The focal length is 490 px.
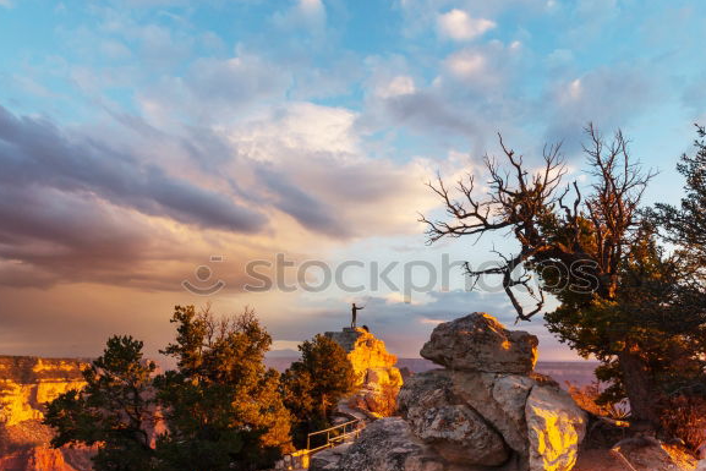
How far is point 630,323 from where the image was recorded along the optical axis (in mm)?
10077

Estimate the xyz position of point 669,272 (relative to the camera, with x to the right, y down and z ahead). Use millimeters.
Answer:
(6648, 811, 9788)

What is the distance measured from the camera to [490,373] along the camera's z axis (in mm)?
14387

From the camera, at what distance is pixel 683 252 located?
965cm

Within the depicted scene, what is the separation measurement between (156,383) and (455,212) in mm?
13808

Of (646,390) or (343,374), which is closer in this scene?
(646,390)

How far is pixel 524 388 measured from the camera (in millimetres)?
13594

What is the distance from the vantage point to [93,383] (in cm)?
1934

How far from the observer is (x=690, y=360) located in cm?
868

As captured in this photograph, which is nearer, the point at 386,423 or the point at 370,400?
the point at 386,423

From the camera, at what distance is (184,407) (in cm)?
1828

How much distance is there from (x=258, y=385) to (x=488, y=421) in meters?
14.7

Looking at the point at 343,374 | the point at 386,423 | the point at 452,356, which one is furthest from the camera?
the point at 343,374

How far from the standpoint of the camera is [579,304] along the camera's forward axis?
1548 centimetres

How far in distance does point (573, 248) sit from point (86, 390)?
1877 cm

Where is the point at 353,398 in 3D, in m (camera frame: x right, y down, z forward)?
(0.13, 12.27, 35.73)

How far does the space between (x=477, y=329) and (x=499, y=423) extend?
2912 millimetres

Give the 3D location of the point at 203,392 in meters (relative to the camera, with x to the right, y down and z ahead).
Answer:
(-5.76, 6.26, 19.36)

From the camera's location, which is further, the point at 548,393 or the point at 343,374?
the point at 343,374

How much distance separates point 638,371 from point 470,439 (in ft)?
19.4

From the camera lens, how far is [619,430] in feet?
47.3

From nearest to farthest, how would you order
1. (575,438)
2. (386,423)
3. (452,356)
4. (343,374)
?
1. (575,438)
2. (452,356)
3. (386,423)
4. (343,374)

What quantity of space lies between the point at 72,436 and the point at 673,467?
20.6 m
